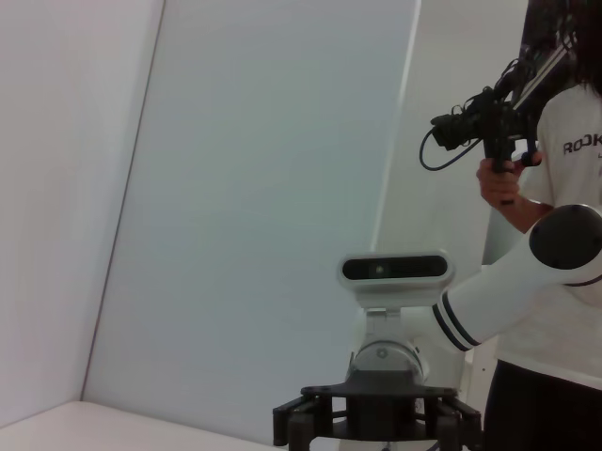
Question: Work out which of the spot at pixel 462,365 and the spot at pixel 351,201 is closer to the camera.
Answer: the spot at pixel 351,201

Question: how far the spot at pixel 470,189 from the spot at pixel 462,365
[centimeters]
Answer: about 55.9 centimetres

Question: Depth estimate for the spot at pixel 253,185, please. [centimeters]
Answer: about 85.3 centimetres

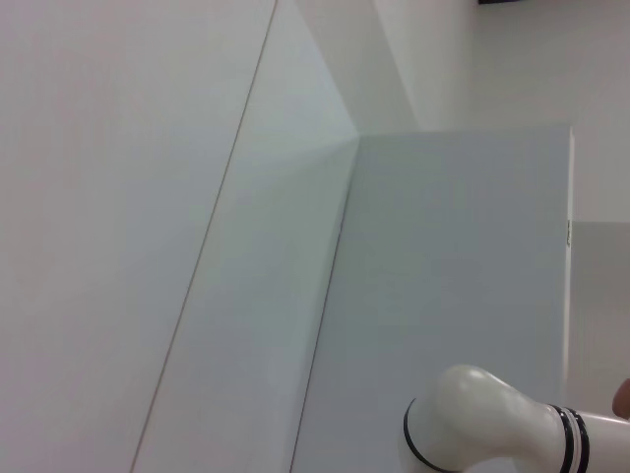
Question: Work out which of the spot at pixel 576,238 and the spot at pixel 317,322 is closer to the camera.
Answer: the spot at pixel 317,322

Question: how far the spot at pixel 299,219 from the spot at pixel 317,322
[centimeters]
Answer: about 18.4 centimetres

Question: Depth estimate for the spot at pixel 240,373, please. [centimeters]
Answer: about 78.8 centimetres

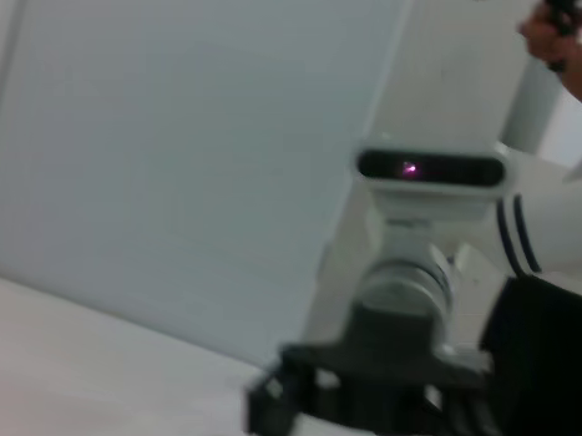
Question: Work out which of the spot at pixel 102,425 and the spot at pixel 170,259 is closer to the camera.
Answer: the spot at pixel 102,425

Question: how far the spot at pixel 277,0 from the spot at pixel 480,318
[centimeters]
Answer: about 115.2 centimetres

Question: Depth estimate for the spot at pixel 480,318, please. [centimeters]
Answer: about 174.1 centimetres

